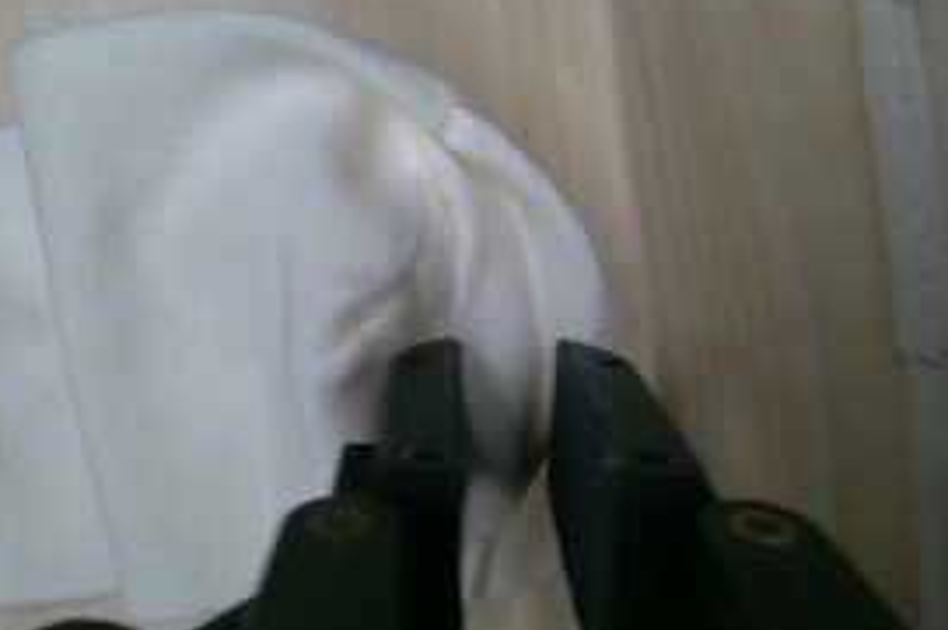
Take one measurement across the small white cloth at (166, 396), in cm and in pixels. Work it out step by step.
Actual size ~ 8.1 cm
Edges: (166, 15), (166, 621)
Size in pixels = 621 - 15 = 606 px
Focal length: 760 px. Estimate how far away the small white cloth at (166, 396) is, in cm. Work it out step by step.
Depth = focal length * actual size / size in pixels = 760 * 8.1 / 606 = 10.2 cm
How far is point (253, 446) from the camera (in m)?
0.099
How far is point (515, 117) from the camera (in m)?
0.125
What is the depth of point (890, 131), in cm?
11.6
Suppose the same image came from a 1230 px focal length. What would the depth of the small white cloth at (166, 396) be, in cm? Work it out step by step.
Depth = focal length * actual size / size in pixels = 1230 * 8.1 / 606 = 16.4 cm
